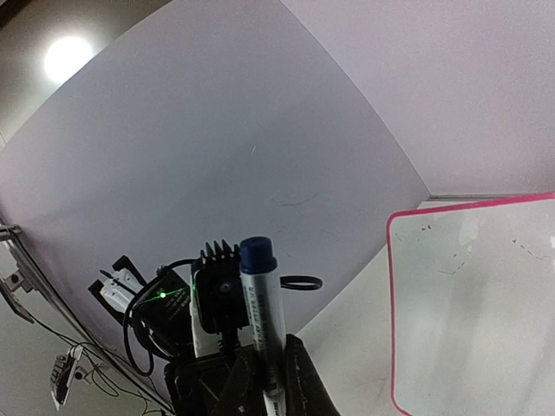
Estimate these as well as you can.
whats the distance to the whiteboard at column 473, row 264 from the gripper fingers Answer: Approximately 25 centimetres
Robot: what's my move to the marker at column 258, row 263 in my own frame, on all axes? Answer: 1 centimetre to the left; 4 centimetres up; 1 centimetre forward
